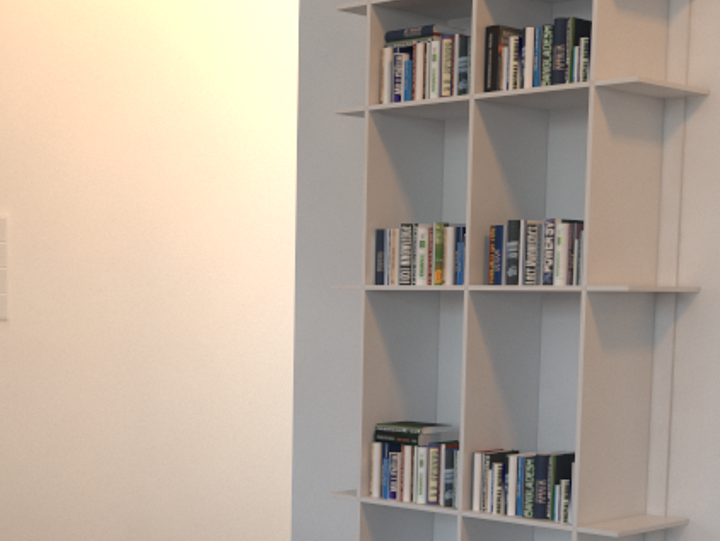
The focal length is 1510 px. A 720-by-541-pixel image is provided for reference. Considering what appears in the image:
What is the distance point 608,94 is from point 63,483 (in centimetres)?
247

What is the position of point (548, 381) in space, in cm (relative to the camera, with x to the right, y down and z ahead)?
(35, 21, 285)

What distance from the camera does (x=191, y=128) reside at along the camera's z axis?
16.0ft

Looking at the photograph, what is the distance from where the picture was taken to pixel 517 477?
2.65 m

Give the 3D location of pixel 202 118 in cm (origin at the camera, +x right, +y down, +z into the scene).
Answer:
(-51, -48, 491)

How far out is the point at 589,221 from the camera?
2.54 m

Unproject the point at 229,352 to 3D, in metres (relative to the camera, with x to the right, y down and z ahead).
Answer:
(-0.43, 0.27, 4.99)

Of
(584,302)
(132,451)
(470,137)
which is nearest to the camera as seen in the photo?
(584,302)

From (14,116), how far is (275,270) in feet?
3.80

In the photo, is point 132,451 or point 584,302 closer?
point 584,302

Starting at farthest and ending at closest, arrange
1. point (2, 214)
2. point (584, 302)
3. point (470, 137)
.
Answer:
point (2, 214), point (470, 137), point (584, 302)

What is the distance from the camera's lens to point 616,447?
2618 mm

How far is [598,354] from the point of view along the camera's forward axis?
8.43 feet

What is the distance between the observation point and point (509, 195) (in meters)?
2.78

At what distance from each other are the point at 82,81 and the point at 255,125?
0.73 m

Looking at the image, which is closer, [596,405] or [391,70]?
[596,405]

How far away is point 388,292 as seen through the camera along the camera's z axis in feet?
9.51

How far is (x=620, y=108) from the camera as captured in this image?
8.53ft

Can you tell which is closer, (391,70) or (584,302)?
(584,302)

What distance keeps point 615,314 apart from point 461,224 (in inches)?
14.0

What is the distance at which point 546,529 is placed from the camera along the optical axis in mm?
2839

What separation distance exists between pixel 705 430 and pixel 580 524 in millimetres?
282

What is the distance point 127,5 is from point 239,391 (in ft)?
4.21
